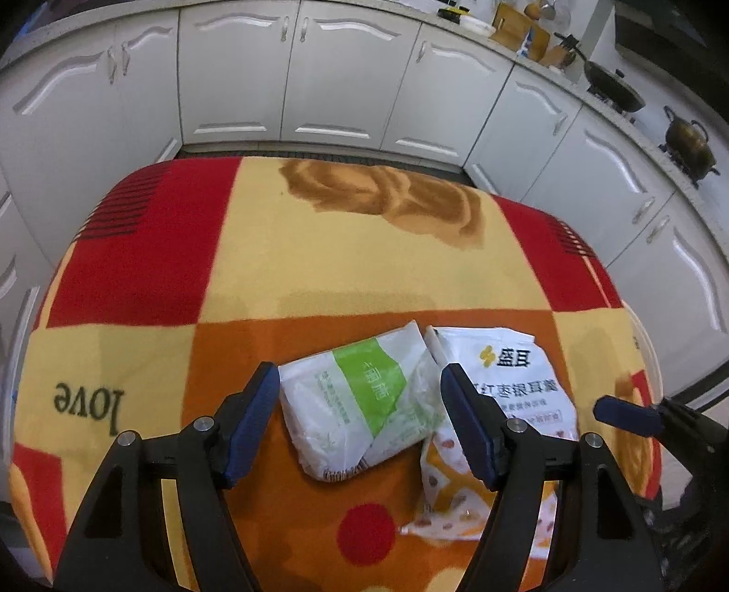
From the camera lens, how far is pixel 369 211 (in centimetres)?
21.5

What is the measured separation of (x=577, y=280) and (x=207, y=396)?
0.338m

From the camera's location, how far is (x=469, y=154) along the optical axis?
50.49 inches

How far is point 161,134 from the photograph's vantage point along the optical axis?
0.728 meters

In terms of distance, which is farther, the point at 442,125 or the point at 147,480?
the point at 442,125

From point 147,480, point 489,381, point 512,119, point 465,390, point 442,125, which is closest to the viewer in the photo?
point 147,480

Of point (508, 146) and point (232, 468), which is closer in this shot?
point (232, 468)

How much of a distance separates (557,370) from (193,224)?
283 mm

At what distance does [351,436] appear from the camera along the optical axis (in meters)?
0.107

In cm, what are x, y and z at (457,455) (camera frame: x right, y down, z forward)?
(4.4, 7.4, 11.4)

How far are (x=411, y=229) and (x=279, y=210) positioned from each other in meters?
0.100

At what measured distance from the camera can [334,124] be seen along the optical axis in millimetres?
1073

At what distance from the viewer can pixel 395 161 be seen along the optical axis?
50.36 inches

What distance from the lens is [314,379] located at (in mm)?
119

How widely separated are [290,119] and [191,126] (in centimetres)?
44.5

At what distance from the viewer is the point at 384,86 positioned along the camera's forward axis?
37.03 inches

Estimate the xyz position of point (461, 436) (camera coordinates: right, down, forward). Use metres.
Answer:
(0.034, 0.048, 0.086)

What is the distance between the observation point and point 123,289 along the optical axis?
0.131 m

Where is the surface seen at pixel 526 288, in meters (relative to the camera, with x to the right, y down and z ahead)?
(0.134, -0.007, 0.211)

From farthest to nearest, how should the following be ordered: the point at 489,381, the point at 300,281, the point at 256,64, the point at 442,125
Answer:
the point at 442,125 > the point at 256,64 > the point at 300,281 > the point at 489,381

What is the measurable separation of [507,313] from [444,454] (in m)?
0.116

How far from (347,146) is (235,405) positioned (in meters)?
1.313

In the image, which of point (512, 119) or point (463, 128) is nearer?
point (512, 119)
